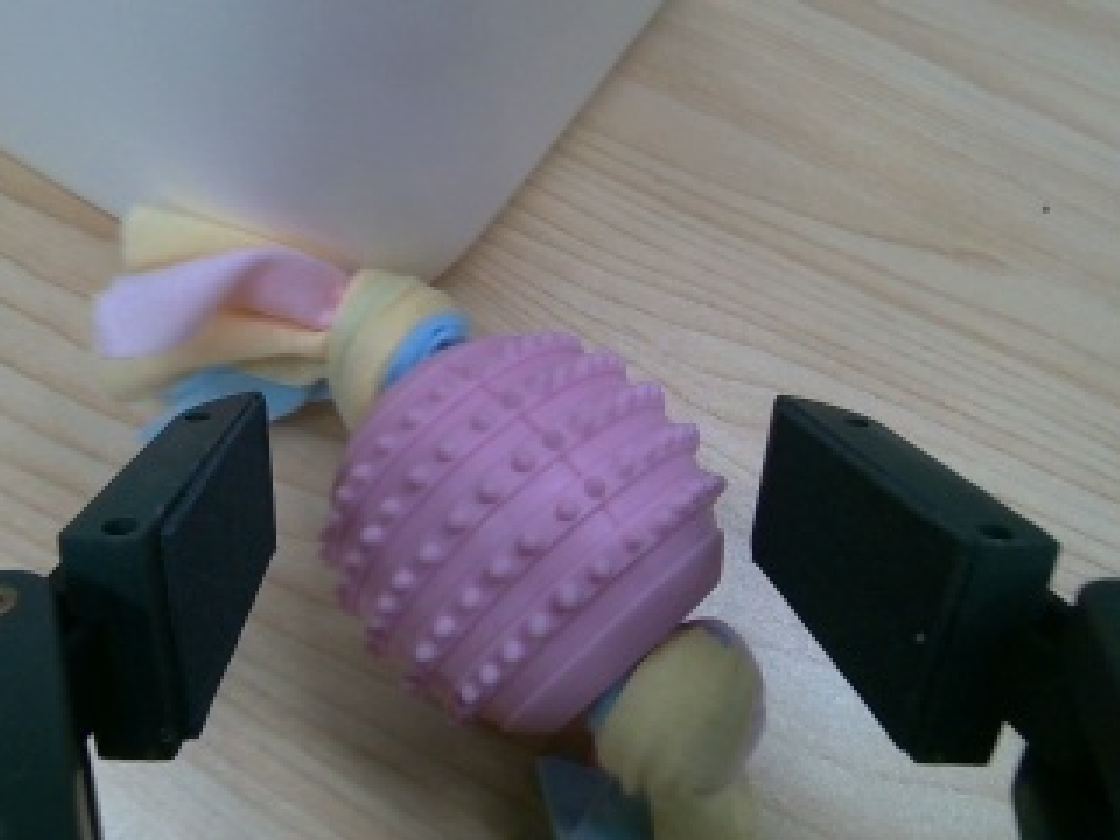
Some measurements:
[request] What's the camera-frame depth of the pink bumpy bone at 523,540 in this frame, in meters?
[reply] around 0.091 meters
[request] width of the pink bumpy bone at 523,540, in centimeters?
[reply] around 4.3 centimeters
